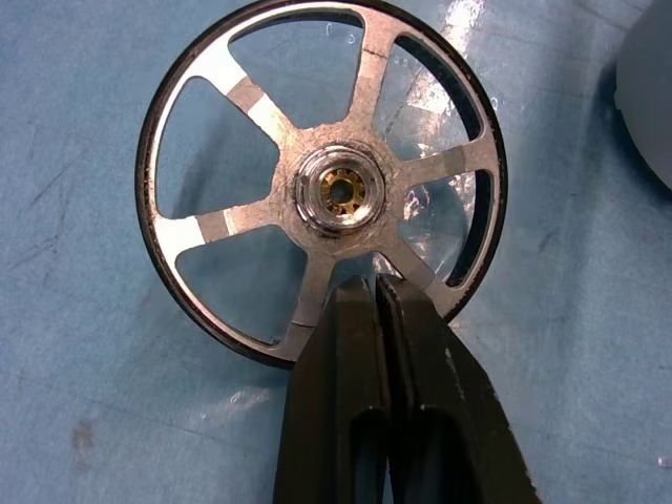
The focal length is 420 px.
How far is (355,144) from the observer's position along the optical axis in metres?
0.096

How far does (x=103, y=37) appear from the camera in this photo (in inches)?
5.64

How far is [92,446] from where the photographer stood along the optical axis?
115 mm

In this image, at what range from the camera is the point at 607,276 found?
0.120 m

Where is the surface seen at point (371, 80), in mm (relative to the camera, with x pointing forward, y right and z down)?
(95, 9, -40)

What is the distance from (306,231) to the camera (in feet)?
0.321

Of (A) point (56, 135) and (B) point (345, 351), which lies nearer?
(B) point (345, 351)

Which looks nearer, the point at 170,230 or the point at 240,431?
the point at 170,230

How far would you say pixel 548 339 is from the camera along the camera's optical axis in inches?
4.60

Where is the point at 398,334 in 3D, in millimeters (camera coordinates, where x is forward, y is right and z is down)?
(72, 12, 14)

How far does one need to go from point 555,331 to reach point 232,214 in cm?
9.5

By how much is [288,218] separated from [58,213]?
83mm

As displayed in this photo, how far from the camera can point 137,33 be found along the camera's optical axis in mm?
143

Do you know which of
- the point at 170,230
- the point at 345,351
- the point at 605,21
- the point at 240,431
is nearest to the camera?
the point at 345,351

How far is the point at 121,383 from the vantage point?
11.8cm

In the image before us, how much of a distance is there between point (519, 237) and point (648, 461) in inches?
2.72

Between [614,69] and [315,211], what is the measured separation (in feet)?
0.389

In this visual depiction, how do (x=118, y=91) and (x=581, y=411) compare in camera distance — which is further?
(x=118, y=91)

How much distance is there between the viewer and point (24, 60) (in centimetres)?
14.2

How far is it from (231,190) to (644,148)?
4.88 inches

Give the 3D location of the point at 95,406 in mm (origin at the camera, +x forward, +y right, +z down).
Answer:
(117, -68, 45)

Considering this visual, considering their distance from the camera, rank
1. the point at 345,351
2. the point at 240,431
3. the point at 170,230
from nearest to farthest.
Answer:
the point at 345,351 < the point at 170,230 < the point at 240,431

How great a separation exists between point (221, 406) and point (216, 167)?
7.2 cm
